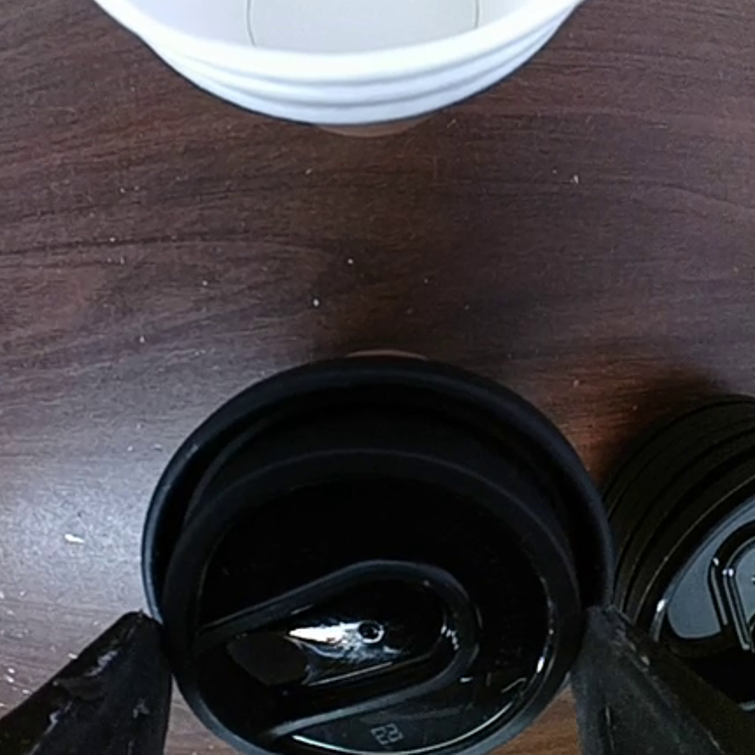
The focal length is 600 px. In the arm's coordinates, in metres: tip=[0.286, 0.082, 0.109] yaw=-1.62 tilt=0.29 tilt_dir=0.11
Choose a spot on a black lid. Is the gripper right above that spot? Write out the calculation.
Black lid: pixel (379, 571)
Where the gripper would land: (369, 649)
Offset right in the image ≈ 0.002 m
Offset up in the image ≈ 0.018 m
Image right, in the arm's axes = (cos(yaw), sin(yaw)) = (cos(-1.62), sin(-1.62)) = (-0.049, -0.999)
Image up, in the arm's axes = (-sin(yaw), cos(yaw)) = (0.999, -0.049)
Move = offset right × image right + offset up × image up = 0.002 × (-0.049, -0.999) + 0.018 × (0.999, -0.049) = (0.018, -0.003) m
Target = tip + move = (0.286, 0.082) + (0.018, -0.003) = (0.304, 0.079) m
Distance to move = √(0.018² + (-0.003)²) = 0.018 m
Lined up (within 0.02 m)? 0.018 < 0.02, so yes
